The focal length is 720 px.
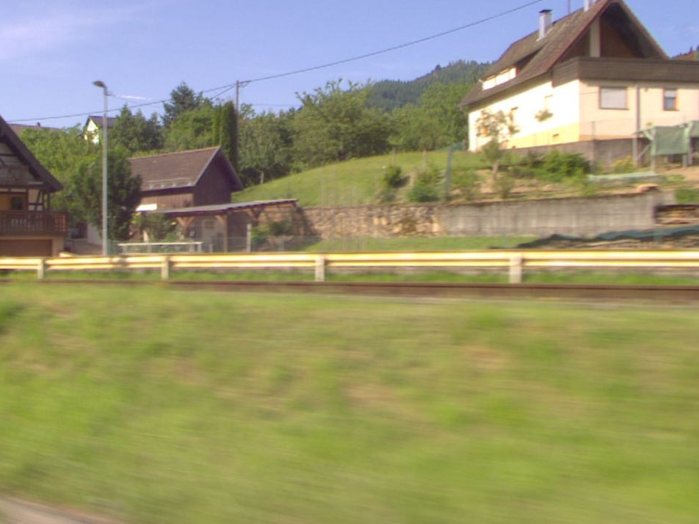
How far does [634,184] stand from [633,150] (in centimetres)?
408

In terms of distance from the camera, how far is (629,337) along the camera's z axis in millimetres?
5782

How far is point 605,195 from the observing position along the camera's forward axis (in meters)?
33.7

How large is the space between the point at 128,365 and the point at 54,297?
2.21m

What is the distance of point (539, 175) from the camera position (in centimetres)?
3993

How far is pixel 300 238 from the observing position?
37108mm

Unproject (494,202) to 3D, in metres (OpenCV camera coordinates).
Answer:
(6.39, -2.60, 34.59)

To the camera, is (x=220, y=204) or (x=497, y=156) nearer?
(x=220, y=204)

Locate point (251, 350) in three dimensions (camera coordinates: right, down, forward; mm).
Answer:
(-849, 738, 6203)

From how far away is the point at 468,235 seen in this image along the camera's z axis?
34.8 metres

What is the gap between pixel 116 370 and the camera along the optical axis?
6001mm

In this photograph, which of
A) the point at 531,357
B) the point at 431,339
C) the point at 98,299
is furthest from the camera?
the point at 98,299

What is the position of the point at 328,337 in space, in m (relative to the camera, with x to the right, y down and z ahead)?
(-0.20, 0.63, 6.34)

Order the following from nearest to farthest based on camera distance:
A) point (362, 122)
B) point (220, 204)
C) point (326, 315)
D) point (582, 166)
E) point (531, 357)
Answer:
1. point (531, 357)
2. point (326, 315)
3. point (220, 204)
4. point (582, 166)
5. point (362, 122)

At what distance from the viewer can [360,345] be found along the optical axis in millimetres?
6182

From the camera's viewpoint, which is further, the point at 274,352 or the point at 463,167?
the point at 463,167

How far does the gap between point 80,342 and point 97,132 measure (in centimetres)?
6529

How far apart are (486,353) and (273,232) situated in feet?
92.8

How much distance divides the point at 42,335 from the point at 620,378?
203 inches

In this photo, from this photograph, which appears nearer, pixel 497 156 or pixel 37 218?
pixel 37 218

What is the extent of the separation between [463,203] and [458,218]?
693 millimetres

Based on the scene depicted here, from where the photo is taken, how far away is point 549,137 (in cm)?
4220

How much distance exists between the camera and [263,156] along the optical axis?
180ft
